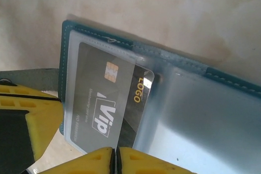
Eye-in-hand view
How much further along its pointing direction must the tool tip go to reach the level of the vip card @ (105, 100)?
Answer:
~4.2 cm.
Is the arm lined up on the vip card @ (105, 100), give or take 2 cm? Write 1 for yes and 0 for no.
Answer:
1
